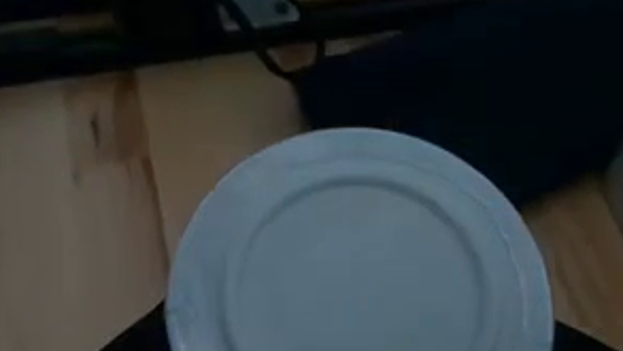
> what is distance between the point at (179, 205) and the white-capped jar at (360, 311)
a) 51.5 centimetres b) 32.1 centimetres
b) 32.1 centimetres
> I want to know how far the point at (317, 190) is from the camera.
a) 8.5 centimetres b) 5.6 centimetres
a) 8.5 centimetres
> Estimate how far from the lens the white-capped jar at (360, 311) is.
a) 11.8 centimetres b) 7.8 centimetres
b) 7.8 centimetres
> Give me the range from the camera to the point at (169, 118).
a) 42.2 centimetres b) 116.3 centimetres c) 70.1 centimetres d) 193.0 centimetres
a) 42.2 centimetres
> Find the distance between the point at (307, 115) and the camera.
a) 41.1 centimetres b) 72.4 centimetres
a) 41.1 centimetres
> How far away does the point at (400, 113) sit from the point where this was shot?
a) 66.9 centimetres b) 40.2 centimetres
b) 40.2 centimetres
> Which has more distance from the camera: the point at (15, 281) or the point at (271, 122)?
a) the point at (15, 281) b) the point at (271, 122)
b) the point at (271, 122)
